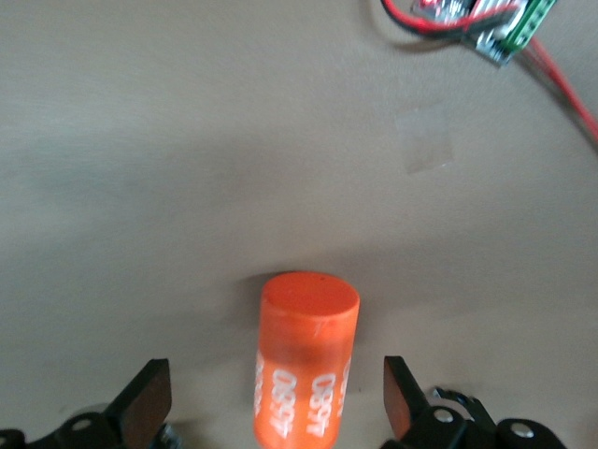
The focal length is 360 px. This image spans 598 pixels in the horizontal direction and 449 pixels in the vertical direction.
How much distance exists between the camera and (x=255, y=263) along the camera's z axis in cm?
18.8

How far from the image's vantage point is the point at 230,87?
0.530ft

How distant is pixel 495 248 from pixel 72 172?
0.215 m

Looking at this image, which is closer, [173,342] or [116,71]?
[116,71]

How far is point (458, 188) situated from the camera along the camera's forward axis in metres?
0.179

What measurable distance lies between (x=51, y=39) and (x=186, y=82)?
5.8cm

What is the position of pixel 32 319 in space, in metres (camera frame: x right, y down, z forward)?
(-0.145, 0.049, 0.192)

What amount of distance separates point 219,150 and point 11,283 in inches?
5.13

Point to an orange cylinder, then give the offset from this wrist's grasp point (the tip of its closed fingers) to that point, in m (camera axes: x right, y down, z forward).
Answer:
(303, 366), offset (0.011, -0.001, -0.004)

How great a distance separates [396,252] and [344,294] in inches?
1.51

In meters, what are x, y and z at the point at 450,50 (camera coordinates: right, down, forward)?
(0.067, -0.080, 0.160)

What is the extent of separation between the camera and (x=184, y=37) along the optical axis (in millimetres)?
155

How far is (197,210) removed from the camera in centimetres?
17.8

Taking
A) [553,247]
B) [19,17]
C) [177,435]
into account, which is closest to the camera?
[19,17]

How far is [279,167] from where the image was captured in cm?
17.3

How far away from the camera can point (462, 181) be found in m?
0.178

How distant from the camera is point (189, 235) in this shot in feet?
0.597

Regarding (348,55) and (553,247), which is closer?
(348,55)
